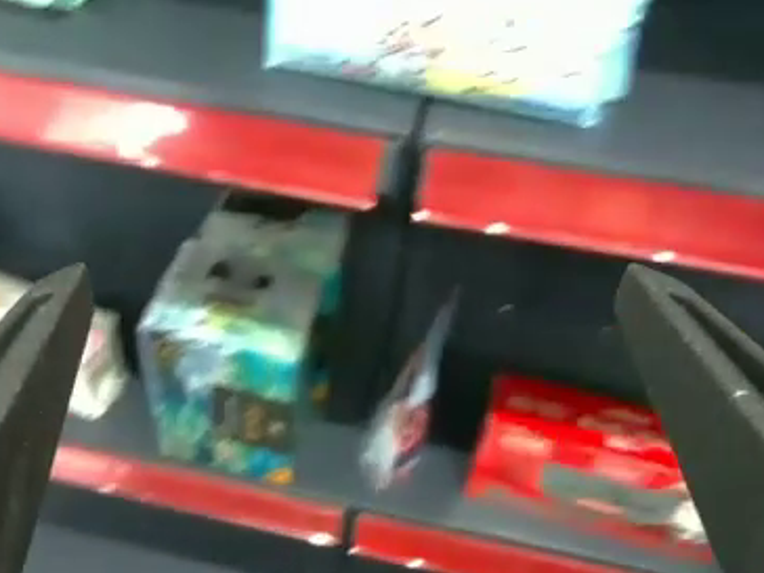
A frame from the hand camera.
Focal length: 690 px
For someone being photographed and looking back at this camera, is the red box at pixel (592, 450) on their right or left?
left
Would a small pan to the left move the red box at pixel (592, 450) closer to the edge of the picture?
yes
